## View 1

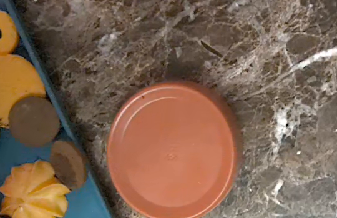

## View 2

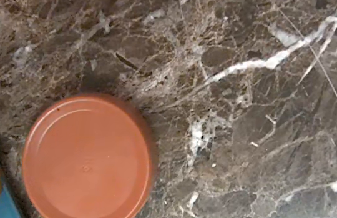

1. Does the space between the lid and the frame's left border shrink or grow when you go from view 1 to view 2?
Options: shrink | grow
shrink
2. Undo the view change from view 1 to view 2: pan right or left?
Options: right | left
left
